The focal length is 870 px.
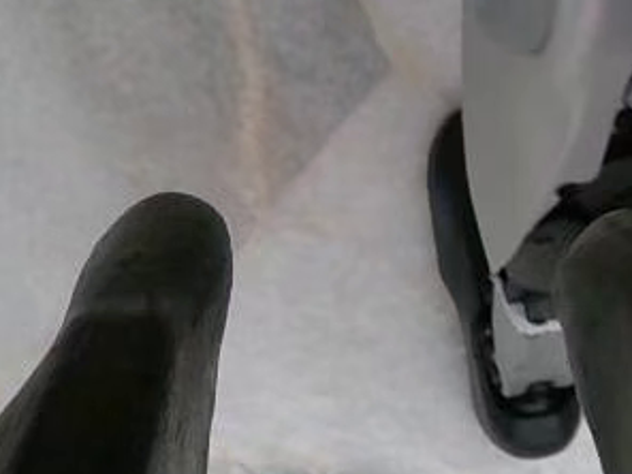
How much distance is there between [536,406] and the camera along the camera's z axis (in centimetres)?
47.3

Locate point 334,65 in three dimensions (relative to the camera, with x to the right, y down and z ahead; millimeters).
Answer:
(10, -100, 510)

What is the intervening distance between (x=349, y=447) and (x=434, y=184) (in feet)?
0.56

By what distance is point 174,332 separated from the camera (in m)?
0.08

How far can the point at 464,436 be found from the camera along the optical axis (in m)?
0.54

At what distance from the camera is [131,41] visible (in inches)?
20.41

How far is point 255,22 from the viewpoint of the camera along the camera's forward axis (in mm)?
510

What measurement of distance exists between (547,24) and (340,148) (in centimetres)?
32.8

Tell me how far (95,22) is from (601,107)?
39.2 cm

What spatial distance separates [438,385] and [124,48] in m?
0.28

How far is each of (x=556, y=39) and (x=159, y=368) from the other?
0.15 metres

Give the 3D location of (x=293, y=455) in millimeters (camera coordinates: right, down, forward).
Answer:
(-14, 136, 545)

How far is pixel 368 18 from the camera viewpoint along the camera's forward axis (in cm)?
50.3

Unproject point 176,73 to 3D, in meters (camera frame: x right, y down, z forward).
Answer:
(-0.083, -0.096, 0.519)

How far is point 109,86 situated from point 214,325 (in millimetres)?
454

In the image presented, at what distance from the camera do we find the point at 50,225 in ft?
1.77

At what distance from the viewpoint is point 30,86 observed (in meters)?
0.53

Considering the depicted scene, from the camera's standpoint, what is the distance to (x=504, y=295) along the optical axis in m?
0.31
